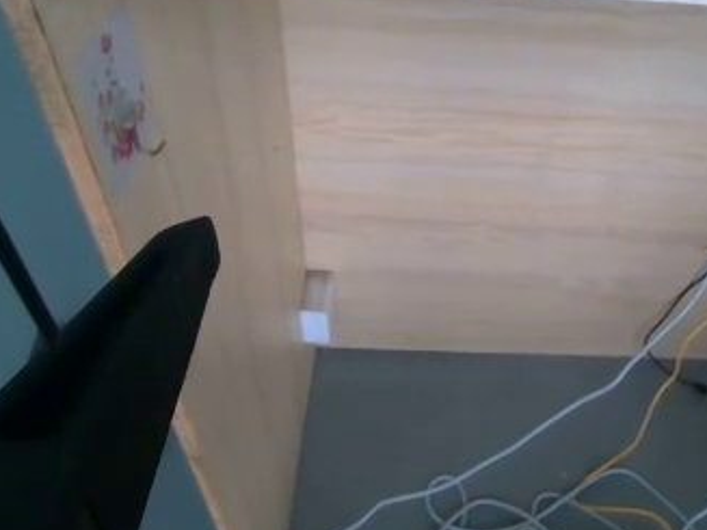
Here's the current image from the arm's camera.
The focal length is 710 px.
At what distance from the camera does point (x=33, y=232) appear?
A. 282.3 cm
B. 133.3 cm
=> B
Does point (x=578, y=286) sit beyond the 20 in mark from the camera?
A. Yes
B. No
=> A
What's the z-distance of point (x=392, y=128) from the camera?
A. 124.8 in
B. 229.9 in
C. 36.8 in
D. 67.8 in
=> C
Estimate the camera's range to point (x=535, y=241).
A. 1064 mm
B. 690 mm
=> A
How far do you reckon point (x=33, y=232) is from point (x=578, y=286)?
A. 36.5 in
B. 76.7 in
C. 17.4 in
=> A
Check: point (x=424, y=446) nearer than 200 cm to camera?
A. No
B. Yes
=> B
